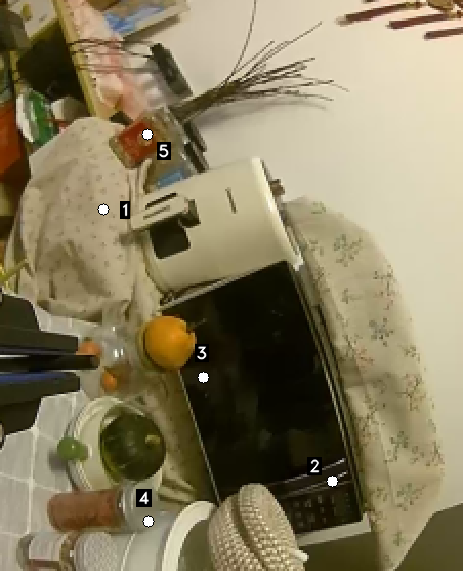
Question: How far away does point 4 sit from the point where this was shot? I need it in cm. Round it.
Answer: 37 centimeters

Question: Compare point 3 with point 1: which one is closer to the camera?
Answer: point 3

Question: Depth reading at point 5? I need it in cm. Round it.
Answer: 81 centimeters

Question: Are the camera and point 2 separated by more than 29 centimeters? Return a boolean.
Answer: true

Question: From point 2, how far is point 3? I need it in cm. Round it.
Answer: 28 centimeters

